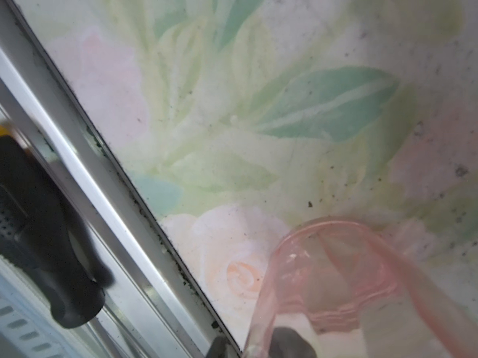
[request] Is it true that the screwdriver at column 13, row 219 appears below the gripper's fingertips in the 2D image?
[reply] No.
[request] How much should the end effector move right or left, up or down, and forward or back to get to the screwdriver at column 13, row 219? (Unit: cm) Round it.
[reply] Roughly 10 cm left, 4 cm up and 3 cm forward.
